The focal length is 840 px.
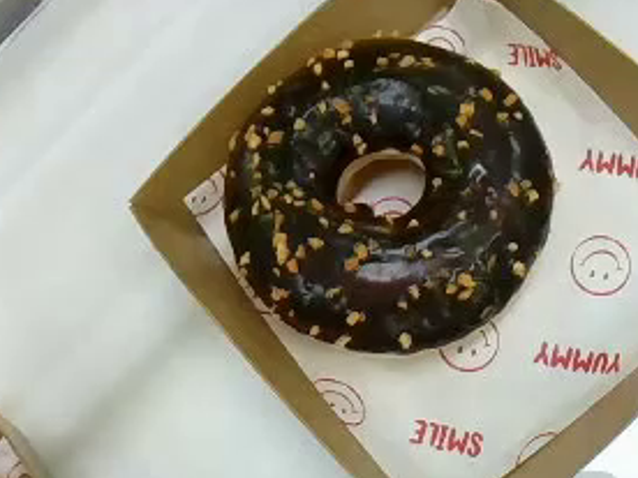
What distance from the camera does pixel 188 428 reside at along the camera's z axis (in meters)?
0.254

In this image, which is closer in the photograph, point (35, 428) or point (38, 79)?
point (35, 428)

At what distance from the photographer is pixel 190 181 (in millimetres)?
260

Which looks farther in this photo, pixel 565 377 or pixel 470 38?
pixel 470 38

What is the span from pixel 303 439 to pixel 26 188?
0.136m

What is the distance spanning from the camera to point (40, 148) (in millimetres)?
293

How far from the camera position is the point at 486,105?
0.227 metres

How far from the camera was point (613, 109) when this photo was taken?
9.48 inches

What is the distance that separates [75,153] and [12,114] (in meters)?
0.034

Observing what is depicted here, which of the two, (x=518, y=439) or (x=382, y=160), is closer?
(x=518, y=439)

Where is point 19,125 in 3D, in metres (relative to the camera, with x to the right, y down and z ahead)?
(-0.110, -0.044, 0.297)

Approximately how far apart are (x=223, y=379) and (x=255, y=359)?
0.029 m

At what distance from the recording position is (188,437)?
0.253m

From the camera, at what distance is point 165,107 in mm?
285

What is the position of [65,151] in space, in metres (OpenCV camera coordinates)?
(-0.090, -0.033, 0.290)

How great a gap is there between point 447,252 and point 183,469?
10.7cm

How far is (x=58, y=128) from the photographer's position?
29.3cm

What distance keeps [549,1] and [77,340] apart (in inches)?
7.24

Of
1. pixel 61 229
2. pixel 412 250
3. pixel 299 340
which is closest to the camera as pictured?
pixel 412 250

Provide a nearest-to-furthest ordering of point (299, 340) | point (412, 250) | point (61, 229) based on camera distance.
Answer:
point (412, 250)
point (299, 340)
point (61, 229)

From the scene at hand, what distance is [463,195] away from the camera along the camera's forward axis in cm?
22.1

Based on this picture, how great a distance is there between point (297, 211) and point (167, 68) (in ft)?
0.315

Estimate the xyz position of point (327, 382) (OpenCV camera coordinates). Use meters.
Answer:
(0.002, 0.042, 0.246)
